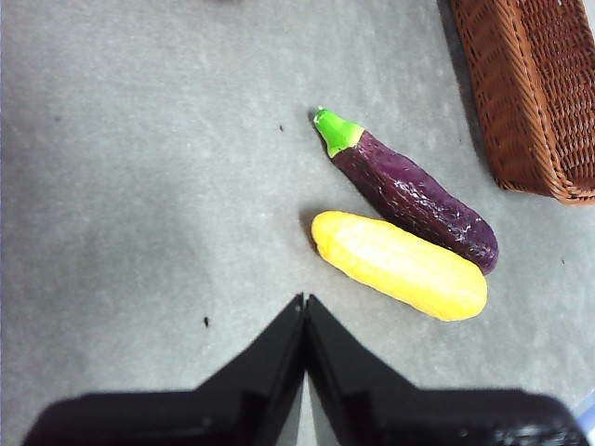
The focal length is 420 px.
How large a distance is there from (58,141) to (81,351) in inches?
3.49

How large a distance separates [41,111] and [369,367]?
17.4cm

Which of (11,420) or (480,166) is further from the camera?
(480,166)

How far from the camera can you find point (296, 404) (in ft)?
0.364

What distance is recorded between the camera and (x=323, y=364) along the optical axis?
8.9 centimetres

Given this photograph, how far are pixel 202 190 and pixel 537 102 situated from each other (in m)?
0.270

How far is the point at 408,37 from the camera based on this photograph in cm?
35.8

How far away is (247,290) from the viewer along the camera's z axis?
21.7 centimetres

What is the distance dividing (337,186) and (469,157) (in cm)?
16.0

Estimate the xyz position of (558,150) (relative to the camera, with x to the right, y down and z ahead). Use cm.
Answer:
(25.6, -7.4, 42.9)

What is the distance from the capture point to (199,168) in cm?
21.7

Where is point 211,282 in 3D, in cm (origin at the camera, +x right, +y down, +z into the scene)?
(-4.6, 2.9, 20.7)

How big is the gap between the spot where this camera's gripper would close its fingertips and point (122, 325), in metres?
0.091

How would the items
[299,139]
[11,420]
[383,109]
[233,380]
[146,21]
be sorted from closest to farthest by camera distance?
[233,380], [11,420], [146,21], [299,139], [383,109]

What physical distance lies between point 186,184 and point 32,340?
9.3cm

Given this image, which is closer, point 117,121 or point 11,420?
point 11,420

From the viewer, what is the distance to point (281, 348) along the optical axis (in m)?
0.095

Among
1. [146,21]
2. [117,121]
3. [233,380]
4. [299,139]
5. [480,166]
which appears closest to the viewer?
[233,380]

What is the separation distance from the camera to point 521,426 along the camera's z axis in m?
0.052

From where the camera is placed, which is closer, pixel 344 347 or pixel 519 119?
pixel 344 347

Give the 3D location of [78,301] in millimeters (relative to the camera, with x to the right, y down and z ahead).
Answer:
(-92, 32, 172)

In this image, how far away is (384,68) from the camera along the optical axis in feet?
1.079

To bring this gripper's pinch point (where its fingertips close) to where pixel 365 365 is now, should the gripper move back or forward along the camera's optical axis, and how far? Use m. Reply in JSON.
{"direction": "back", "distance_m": 0.046}

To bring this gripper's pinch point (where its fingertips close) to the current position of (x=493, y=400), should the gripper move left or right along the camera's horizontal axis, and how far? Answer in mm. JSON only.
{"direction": "right", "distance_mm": 25}

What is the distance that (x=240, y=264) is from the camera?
0.218 meters

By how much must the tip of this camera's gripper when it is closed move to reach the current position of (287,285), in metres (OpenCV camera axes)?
(-0.009, 0.007, 0.099)

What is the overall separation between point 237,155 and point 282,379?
16.5cm
